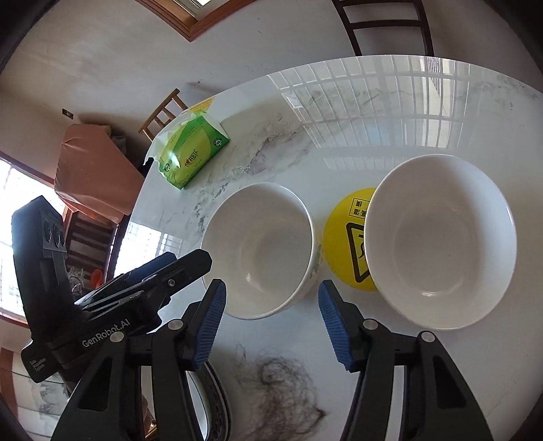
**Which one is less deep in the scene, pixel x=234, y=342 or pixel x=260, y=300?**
Pixel x=260, y=300.

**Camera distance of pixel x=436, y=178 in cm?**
Roughly 11.6 cm.

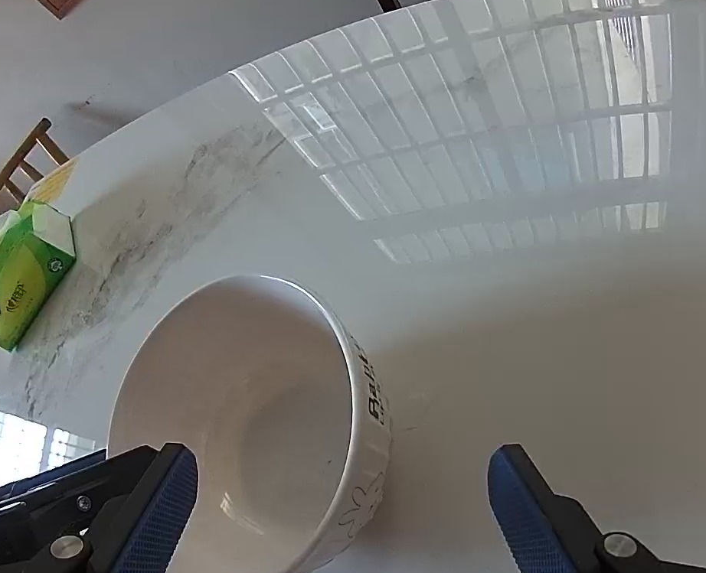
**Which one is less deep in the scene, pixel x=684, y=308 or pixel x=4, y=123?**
Pixel x=684, y=308.

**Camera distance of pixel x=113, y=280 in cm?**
Roughly 33.4 cm.

